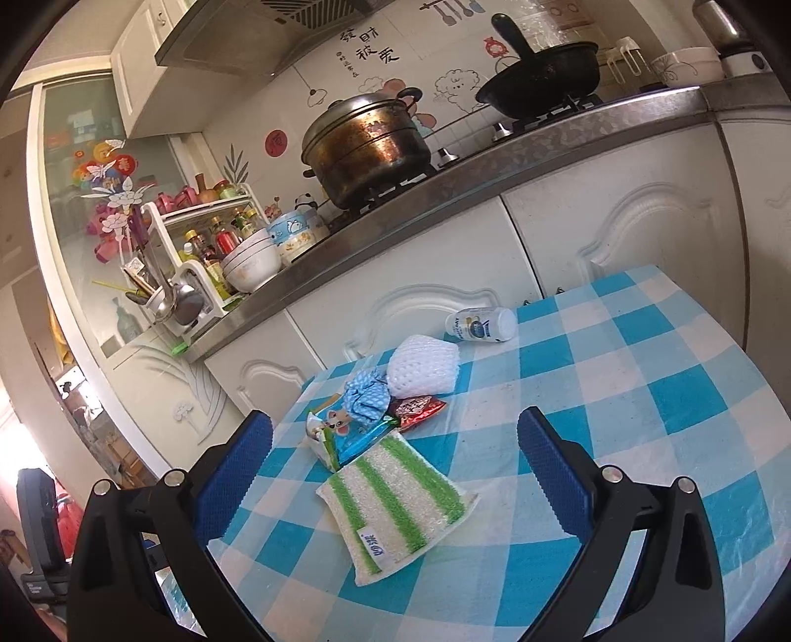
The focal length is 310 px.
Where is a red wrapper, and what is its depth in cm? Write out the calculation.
Position in the image: (418, 410)
Endpoints: (397, 418), (436, 398)
Size in the image = √((436 - 397)² + (418 - 398)²) = 44 px
Physical size ≈ 4.4 cm
Distance from the camera = focal length · physical size / size in the image = 310 · 4.4 / 44 = 31.0 cm
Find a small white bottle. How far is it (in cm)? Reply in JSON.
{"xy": [481, 325], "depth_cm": 34.6}
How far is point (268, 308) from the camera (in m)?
0.542
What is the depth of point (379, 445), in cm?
25.8
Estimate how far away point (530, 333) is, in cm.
33.4
